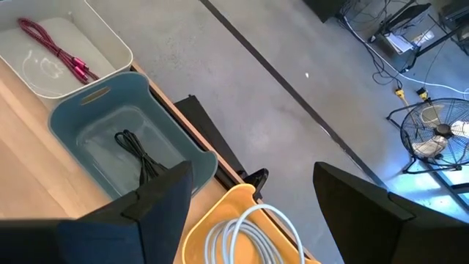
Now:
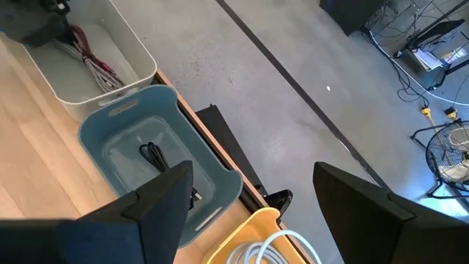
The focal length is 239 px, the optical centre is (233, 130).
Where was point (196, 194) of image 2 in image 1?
hidden
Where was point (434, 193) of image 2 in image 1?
[409, 170]
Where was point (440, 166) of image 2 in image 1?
[413, 144]
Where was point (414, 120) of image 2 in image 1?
[389, 102]
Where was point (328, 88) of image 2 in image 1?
[307, 75]
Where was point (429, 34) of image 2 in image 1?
[400, 18]
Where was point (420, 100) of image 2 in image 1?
[393, 82]
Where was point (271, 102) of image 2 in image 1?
[251, 91]
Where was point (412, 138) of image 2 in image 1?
[388, 118]
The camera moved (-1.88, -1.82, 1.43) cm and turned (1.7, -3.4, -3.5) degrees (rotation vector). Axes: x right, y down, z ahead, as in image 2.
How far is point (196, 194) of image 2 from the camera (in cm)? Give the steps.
Match in image 1: hidden, so can't triangulate
Estimated depth ≈ 36.9 cm
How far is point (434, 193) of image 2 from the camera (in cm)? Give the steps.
Match in image 1: (409, 170)
Lens distortion: small
Corrected for the turn = (409, 170) rotated by (-1.7, 3.4, 3.5) degrees = (430, 191)
Parallax in x = 430 - 434 = -4 px, too small to triangulate
Estimated depth ≈ 188.9 cm
